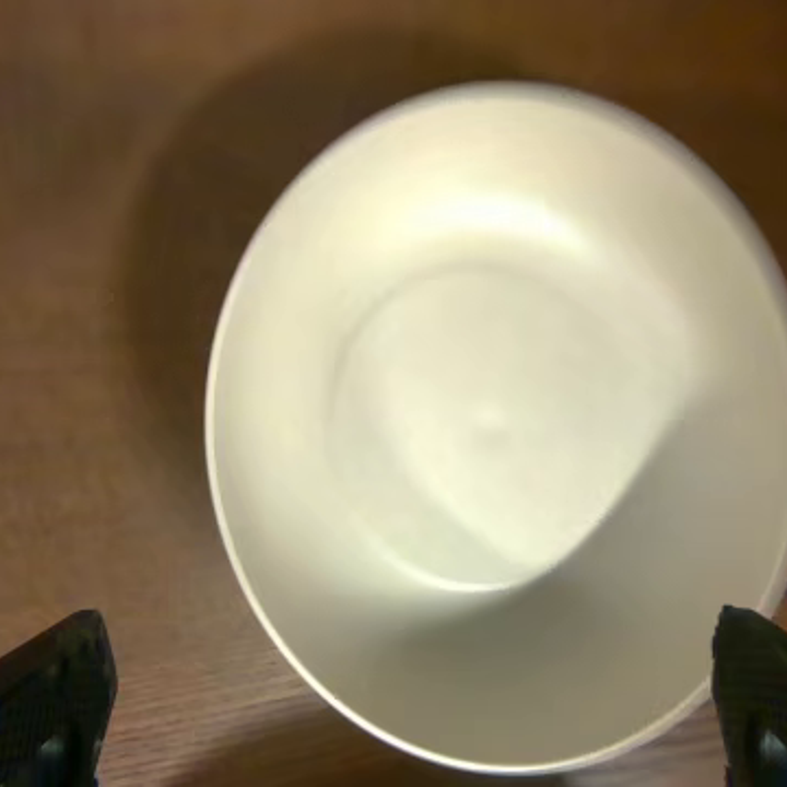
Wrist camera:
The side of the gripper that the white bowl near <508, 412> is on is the right.
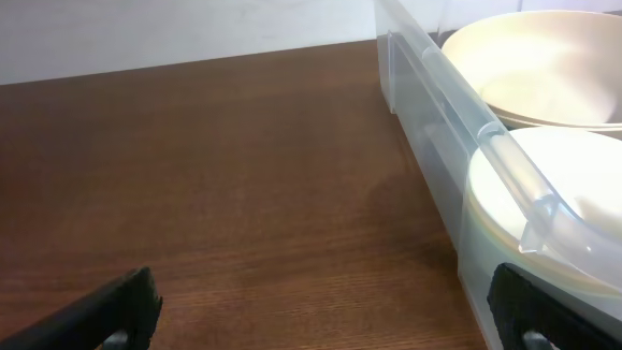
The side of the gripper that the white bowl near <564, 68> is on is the right.
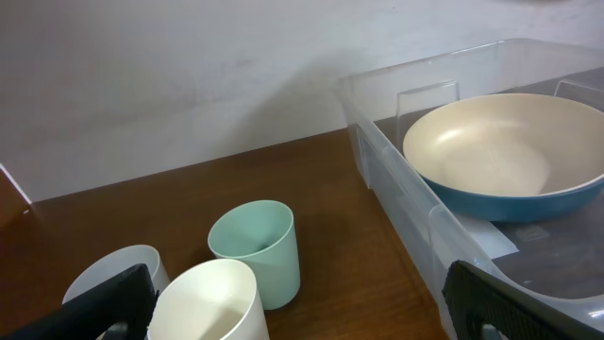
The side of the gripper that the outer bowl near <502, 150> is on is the right.
